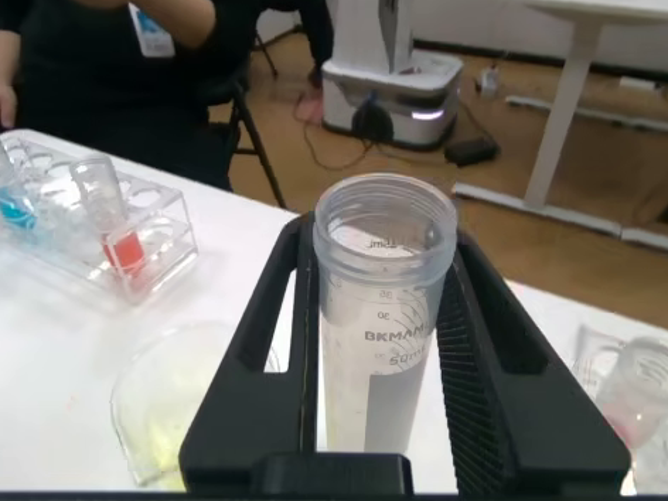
- Tell me whether the spot at pixel [9, 173] is closer to the camera than the spot at pixel [647, 404].
- No.
- How far away from the viewer does the spot at pixel [266, 105] sit? No need to be exact. Reply in plain English.
- Somewhere near 2.4 m.
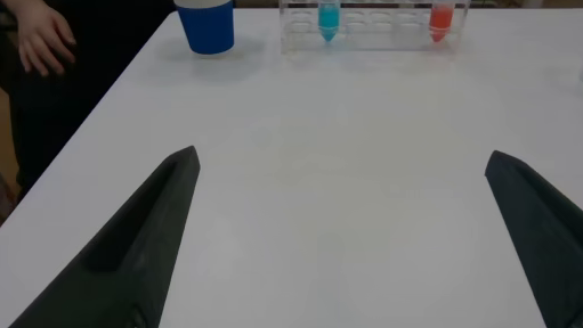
- Tell me whether the spot at pixel [330, 178] is closer to the camera than the spot at pixel [520, 115].
- Yes.
- How far away from the viewer does the spot at pixel [127, 173] sit? No need to be exact. Reply in plain English.
- Somewhere near 0.3 m.
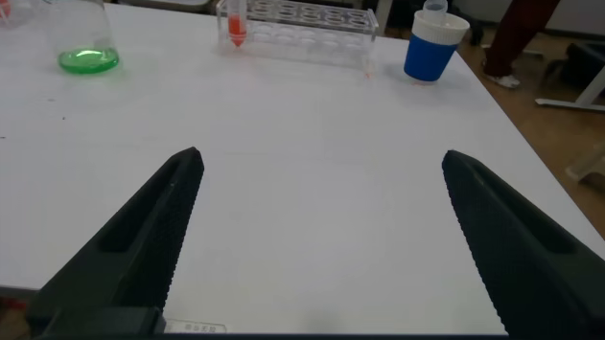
- Tell me whether the spot at pixel [298, 54] is closer to the camera than the spot at pixel [594, 106].
- Yes.
- How far away from the viewer does the spot at pixel [498, 99] sit? No need to be exact. Reply in plain English.
- Somewhere near 2.1 m.
